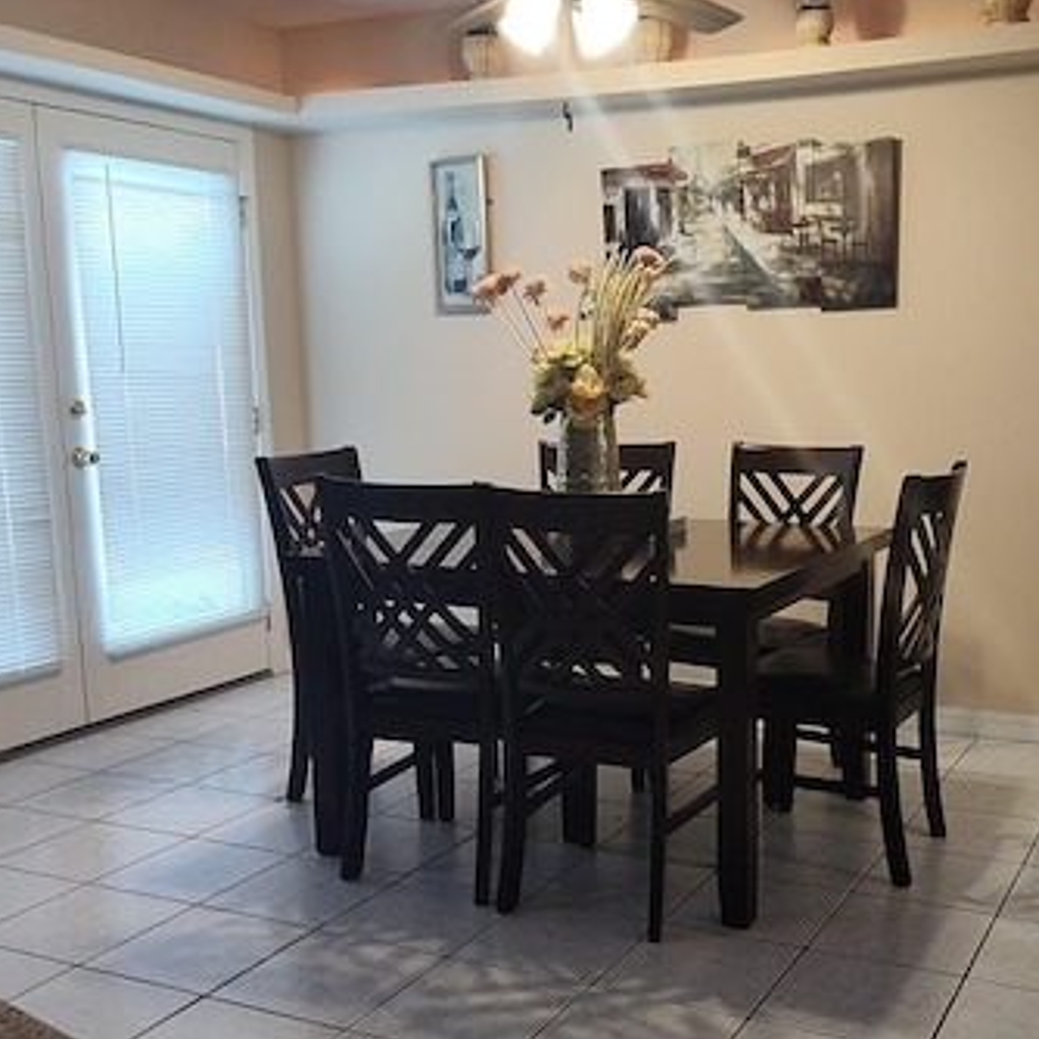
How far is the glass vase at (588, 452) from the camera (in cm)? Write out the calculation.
Edge pixels: (588, 412), (588, 493)
Physical span: about 20.8 cm
Span in the image = 493 - 412 = 81 px
Focal length: about 1260 px
Distance from the camera = focal length * physical span / span in the image = 1260 * 20.8 / 81 = 323.6 cm
